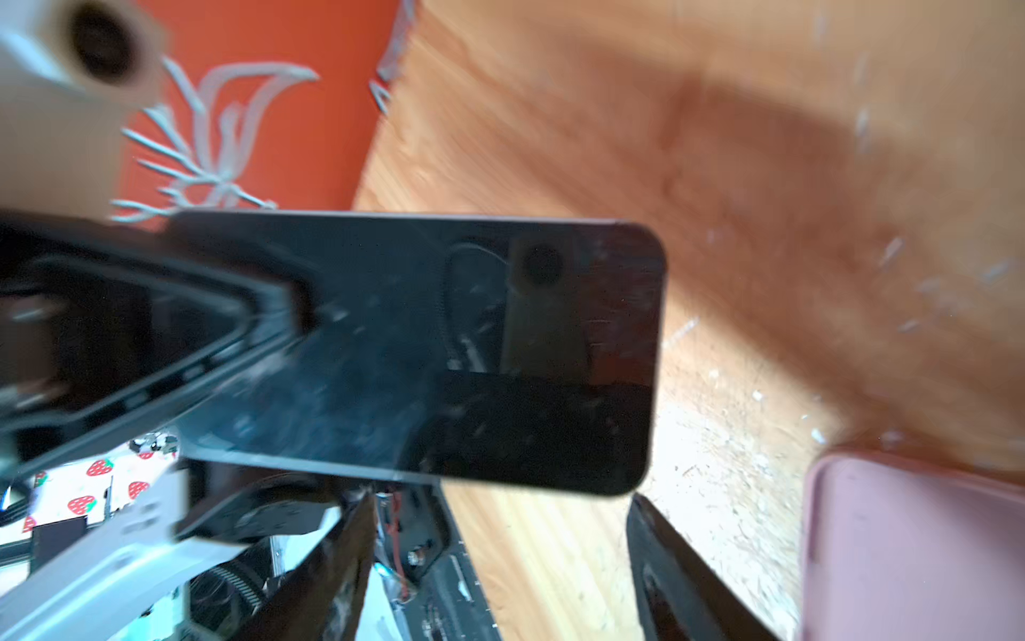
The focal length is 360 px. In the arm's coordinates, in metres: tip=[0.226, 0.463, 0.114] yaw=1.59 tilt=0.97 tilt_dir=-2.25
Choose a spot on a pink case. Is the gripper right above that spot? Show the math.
Pink case: at (913, 555)
Spot straight below the gripper: (668, 440)
Offset right in the picture ≈ 0.073 m
Offset up in the picture ≈ -0.019 m
Picture right, in the arm's axes = (cos(yaw), sin(yaw)) = (cos(1.59), sin(1.59)) = (-0.019, 1.000)
Picture up, in the arm's axes = (-sin(yaw), cos(yaw)) = (-1.000, -0.019)
Move = offset right × picture right + offset up × picture up = 0.073 × (-0.019, 1.000) + (-0.019) × (-1.000, -0.019) = (0.018, 0.073) m
Target = tip + move = (0.226, 0.463) + (0.018, 0.073) = (0.244, 0.536) m
Length of the move = √(0.018² + 0.073²) = 0.075 m
Lined up (within 0.02 m)? 0.075 ≥ 0.02, so no
